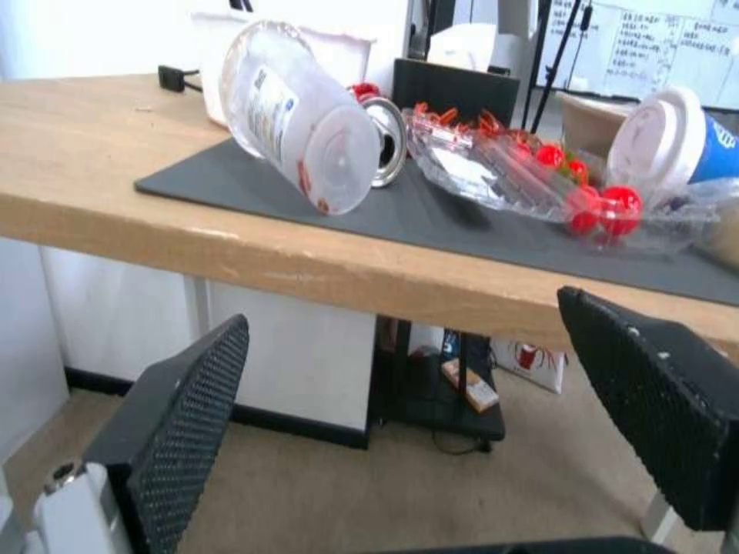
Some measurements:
Between the tipped plastic cup at column 296, row 116 and the surface at column 72, row 334, the distance is 1.17 m.
The photo places the tipped plastic cup at column 296, row 116 at a depth of 0.23 m.
From the lens, the surface at column 72, row 334 is about 1.06 m away.
The surface at column 566, row 384 is at a depth of 1.44 m.
The surface at column 20, row 187 appears at a camera distance of 0.22 m.
The z-distance from the camera to the surface at column 200, row 523 is 0.87 m.
From the camera's viewpoint, the closer of the surface at column 282, row 36 and the surface at column 410, row 476 is the surface at column 282, row 36.
